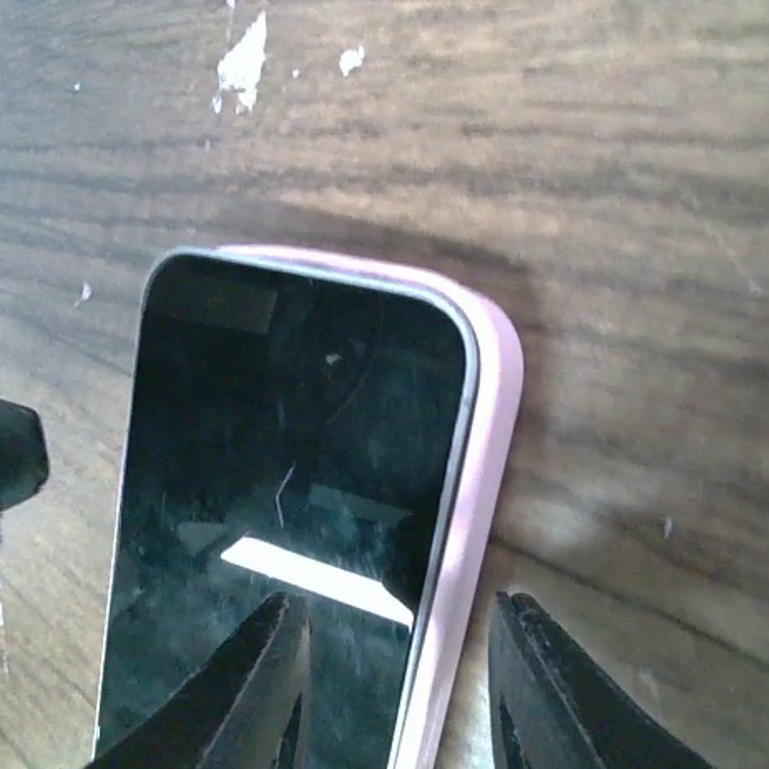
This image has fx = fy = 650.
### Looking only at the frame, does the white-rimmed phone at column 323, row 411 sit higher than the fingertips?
yes

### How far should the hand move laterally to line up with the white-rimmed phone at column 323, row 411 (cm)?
1.3 centimetres left

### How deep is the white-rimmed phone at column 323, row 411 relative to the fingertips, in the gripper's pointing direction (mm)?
27 millimetres

